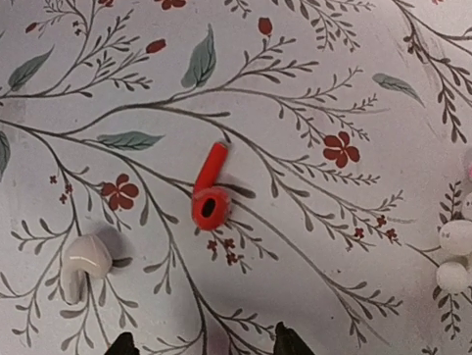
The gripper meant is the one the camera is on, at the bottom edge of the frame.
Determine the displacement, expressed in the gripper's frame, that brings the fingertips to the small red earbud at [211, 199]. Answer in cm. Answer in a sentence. Using the gripper's own axes, the move from the fingertips to the small red earbud at [211, 199] is 0.2 cm right, 3.3 cm up and 3.4 cm forward.
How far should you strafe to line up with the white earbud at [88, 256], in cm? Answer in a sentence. The lateral shift required before the jaws line up with the white earbud at [88, 256] is 4.3 cm left.
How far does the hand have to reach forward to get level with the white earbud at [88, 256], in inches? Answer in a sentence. Ignoring sideways offset, the white earbud at [88, 256] is ahead of the fingertips along the gripper's pointing direction by 1.2 in.
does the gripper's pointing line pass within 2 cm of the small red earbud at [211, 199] no
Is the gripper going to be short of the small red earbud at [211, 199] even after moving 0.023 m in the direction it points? yes
